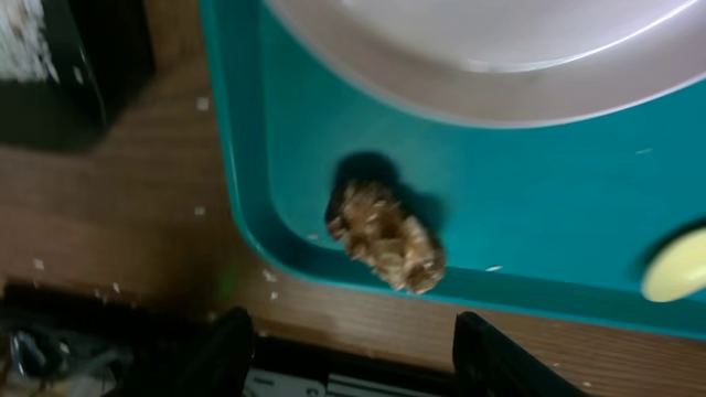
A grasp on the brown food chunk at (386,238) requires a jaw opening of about 3.2 centimetres.
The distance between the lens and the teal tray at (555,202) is 16.6 centimetres.
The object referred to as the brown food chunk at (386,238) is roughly 6.2 centimetres long.
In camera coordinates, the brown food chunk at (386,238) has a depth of 16.6 centimetres.
